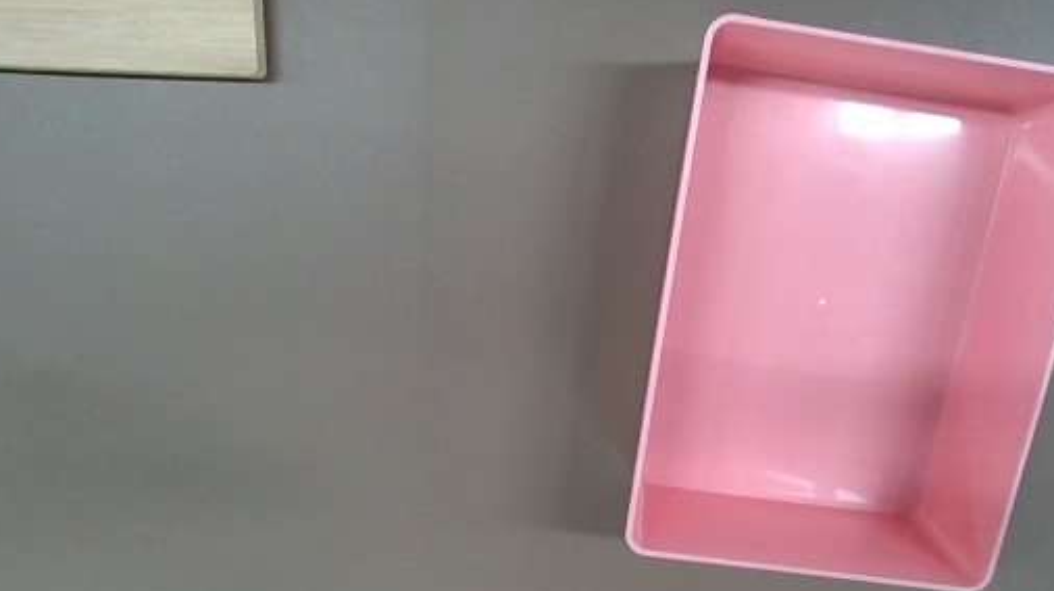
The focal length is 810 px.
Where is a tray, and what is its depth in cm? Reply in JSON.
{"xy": [888, 198], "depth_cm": 55.4}
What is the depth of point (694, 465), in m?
0.602
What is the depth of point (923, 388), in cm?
58.9
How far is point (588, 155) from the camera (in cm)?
54.4
